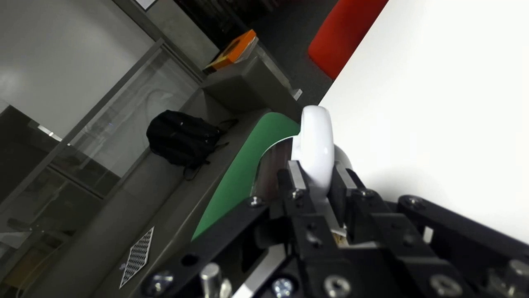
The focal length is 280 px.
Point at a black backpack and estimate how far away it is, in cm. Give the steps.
Position in the image: (182, 137)
Endpoints: (167, 159), (200, 118)
Span in the image = sqrt((200 - 167)**2 + (159 - 118)**2) = 53 px
True span ~ 35.3 cm
Distance = focal length * true span / span in the image = 280 * 35.3 / 53 = 186.5 cm
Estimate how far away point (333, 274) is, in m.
0.08
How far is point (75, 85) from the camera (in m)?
2.21
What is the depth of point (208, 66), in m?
2.42
